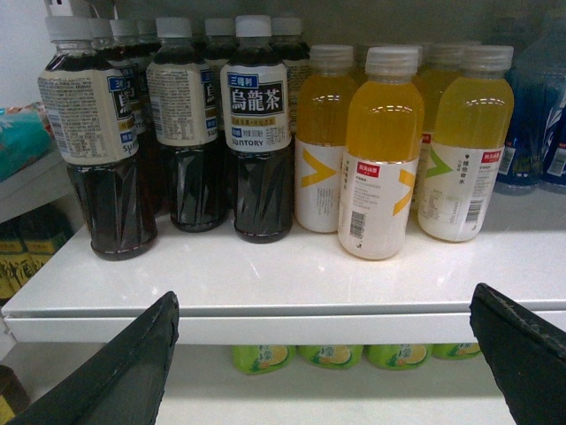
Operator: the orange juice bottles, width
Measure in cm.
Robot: 6.5 centimetres
